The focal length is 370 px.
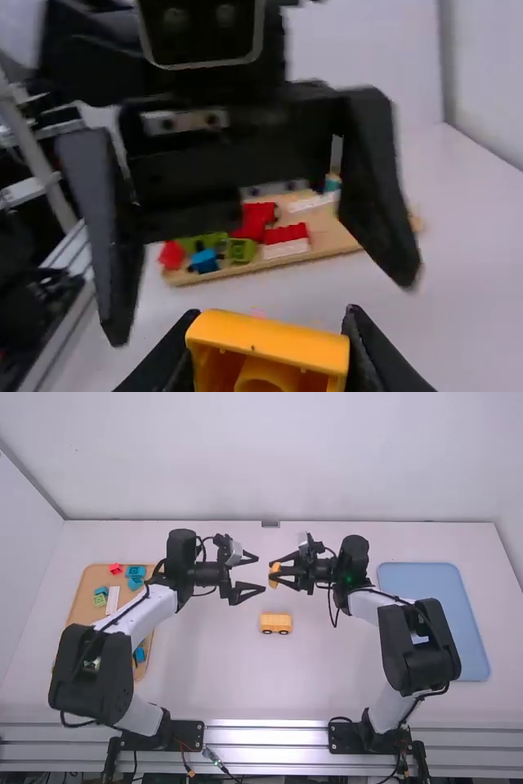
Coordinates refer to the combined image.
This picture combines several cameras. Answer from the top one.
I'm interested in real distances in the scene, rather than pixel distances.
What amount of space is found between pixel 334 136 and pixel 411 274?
76 millimetres

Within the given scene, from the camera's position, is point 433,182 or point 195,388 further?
point 433,182

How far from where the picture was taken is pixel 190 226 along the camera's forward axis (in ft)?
0.605

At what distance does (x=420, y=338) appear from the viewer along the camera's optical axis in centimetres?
36.2

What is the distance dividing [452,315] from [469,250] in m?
0.109

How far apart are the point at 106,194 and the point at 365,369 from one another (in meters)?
0.101

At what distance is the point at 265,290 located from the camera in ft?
1.579

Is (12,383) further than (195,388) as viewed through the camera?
Yes

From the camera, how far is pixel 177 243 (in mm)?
583

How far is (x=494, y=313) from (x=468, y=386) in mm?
91

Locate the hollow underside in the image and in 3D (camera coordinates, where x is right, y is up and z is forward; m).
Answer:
(267,391), at (0.001, -0.042, 0.080)

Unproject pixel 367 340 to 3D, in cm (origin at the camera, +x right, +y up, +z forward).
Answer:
(2.1, -2.8, 7.2)

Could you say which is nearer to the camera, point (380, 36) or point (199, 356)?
point (199, 356)

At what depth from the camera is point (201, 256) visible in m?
0.520

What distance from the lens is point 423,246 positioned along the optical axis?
0.478 metres

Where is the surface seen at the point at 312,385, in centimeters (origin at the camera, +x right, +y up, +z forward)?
(1.1, -4.0, 7.9)

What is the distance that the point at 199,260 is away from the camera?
0.516 meters

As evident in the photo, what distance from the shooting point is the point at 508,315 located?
0.360 meters
